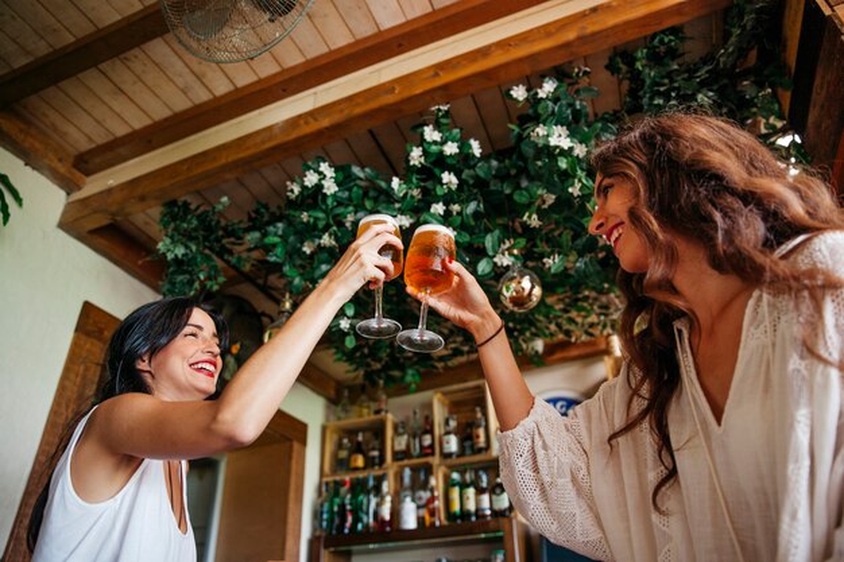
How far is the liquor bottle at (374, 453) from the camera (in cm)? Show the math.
Edges: (374, 435), (376, 467)
Actual size ~ 23.2 cm
Size in pixels = sqrt((376 - 374)**2 + (467 - 435)**2) = 32 px
Focal length ~ 610 px
Depth = focal length * actual size / size in pixels = 610 * 23.2 / 32 = 442.2 cm
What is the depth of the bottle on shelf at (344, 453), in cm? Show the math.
Edges: (344, 435), (340, 471)
Actual size ~ 27.1 cm
Size in pixels = sqrt((344 - 340)**2 + (471 - 435)**2) = 36 px
Depth = focal length * actual size / size in pixels = 610 * 27.1 / 36 = 459.2 cm
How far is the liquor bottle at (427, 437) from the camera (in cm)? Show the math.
Edges: (427, 414), (427, 456)
Actual size ~ 28.8 cm
Size in pixels = 456 - 414 = 42 px
Depth = focal length * actual size / size in pixels = 610 * 28.8 / 42 = 418.3 cm
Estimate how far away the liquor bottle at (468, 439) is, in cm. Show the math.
Edges: (467, 422), (467, 455)
Actual size ~ 22.6 cm
Size in pixels = 455 - 422 = 33 px
Depth = focal length * actual size / size in pixels = 610 * 22.6 / 33 = 417.8 cm
